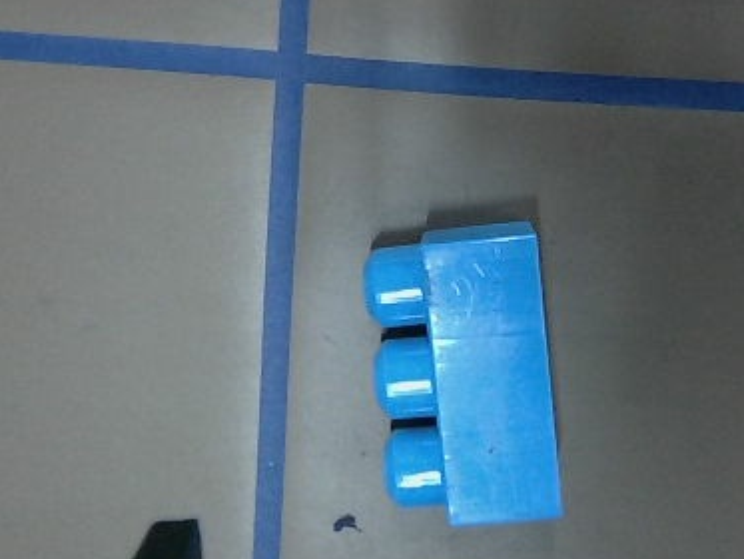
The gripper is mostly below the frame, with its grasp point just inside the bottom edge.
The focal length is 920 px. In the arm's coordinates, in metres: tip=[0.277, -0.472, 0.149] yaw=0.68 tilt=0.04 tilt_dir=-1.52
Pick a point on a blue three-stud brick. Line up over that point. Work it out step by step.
Blue three-stud brick: pixel (493, 368)
Where the gripper would land: (467, 324)
Error right in the picture ≈ 0.009 m
Error up in the picture ≈ -0.015 m
Picture right, in the arm's axes = (cos(yaw), sin(yaw)) = (cos(0.68), sin(0.68)) = (0.778, 0.629)
Picture up, in the arm's axes = (-sin(yaw), cos(yaw)) = (-0.629, 0.778)
Move = error right * picture right + error up * picture up = 0.009 * (0.778, 0.629) + (-0.015) * (-0.629, 0.778) = (0.016, -0.006) m
Target = tip + move = (0.277, -0.472) + (0.016, -0.006) = (0.293, -0.478) m
Distance to move = sqrt(0.016^2 + (-0.006)^2) = 0.017 m
Lined up already (within 0.02 m)? 0.017 < 0.02, so yes
